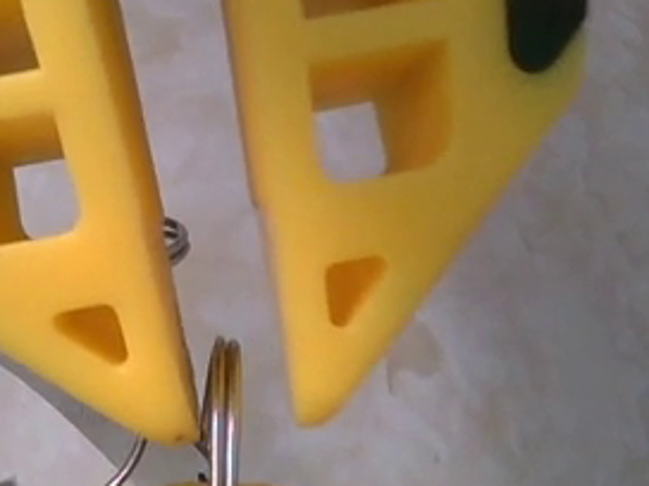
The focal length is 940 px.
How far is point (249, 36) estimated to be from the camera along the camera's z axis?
0.231 feet

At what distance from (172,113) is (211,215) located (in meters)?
0.055

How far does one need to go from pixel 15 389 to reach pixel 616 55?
0.333 meters

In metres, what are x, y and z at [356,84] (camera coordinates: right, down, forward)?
(0.003, -0.014, 0.083)

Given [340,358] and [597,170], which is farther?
[597,170]

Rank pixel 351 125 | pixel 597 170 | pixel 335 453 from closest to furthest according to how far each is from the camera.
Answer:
pixel 335 453 → pixel 351 125 → pixel 597 170

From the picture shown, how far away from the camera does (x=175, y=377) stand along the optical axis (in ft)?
0.263

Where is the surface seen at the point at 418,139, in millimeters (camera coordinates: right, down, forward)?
(8, -10, 87)

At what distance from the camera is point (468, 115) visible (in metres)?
0.076

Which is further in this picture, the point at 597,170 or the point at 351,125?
the point at 597,170

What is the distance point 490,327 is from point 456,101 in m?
0.338

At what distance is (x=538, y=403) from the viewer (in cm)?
39.5

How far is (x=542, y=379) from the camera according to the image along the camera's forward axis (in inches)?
15.75

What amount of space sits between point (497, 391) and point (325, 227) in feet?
1.082

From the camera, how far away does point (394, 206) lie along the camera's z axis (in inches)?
3.05

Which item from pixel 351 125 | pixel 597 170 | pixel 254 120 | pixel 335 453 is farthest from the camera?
pixel 597 170

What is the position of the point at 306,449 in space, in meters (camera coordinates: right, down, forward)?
(-0.008, 0.079, 0.367)

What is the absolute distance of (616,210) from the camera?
44.5cm

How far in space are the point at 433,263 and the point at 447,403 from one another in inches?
12.42

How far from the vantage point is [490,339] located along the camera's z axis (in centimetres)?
40.3

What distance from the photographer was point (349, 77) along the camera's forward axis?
80 mm

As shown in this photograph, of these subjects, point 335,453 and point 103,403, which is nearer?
point 103,403
